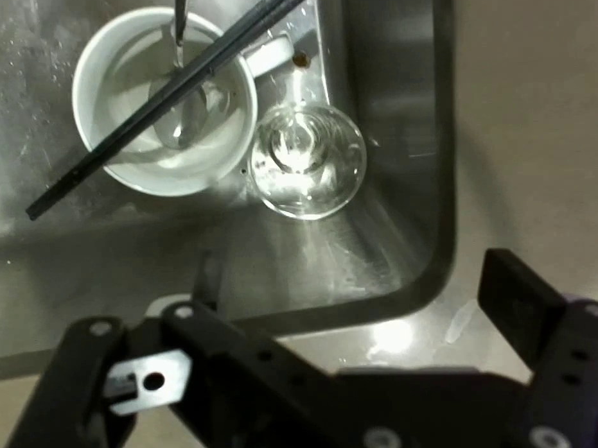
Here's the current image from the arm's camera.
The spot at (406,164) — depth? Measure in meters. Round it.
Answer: 0.26 meters
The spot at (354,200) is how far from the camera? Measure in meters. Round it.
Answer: 0.33 meters
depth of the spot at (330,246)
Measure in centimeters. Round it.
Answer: 30 centimeters
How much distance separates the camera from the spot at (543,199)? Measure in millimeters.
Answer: 205 millimeters
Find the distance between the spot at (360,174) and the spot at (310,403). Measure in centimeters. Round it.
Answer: 24 centimeters
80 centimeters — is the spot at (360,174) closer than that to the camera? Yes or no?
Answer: yes
